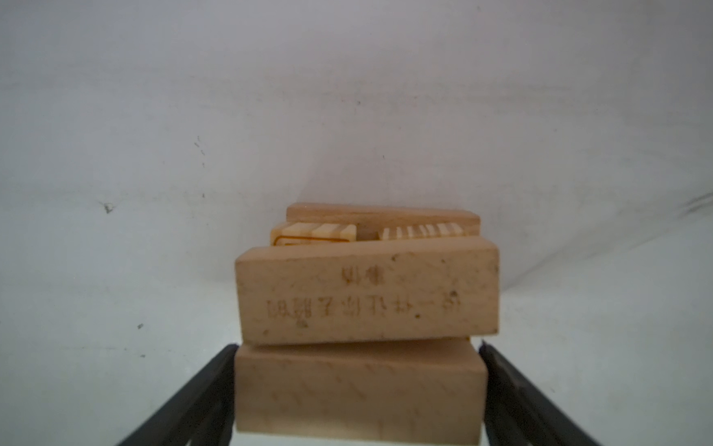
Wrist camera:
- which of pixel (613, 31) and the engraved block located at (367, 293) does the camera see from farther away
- pixel (613, 31)
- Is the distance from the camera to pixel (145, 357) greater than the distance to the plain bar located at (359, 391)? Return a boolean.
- true
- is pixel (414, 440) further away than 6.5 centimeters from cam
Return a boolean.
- true
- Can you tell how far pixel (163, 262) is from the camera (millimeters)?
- 125 millimeters
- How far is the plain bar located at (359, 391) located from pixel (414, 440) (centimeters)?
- 2.3 centimeters
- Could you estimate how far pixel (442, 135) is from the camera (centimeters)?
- 11.3 centimeters
